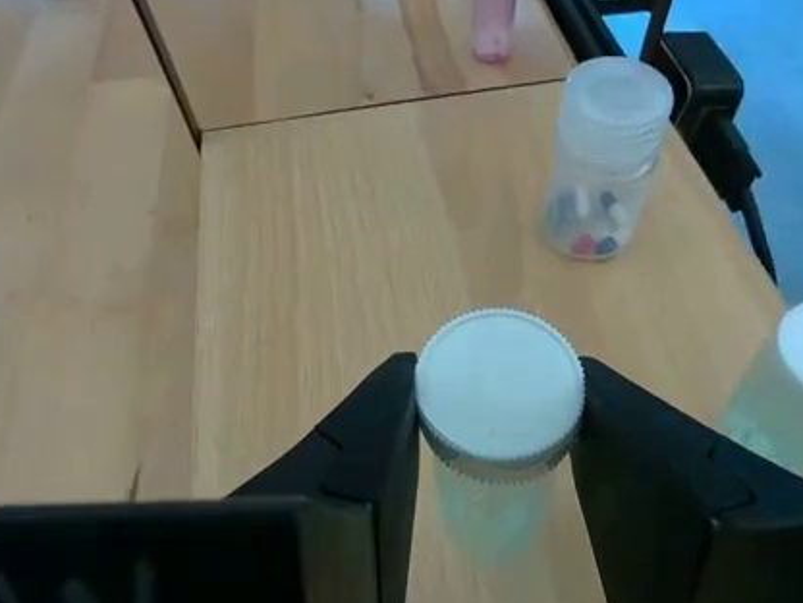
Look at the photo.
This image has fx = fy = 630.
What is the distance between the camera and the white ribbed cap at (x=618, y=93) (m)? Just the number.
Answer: 0.183
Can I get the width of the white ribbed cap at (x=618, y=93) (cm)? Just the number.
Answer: 3.1
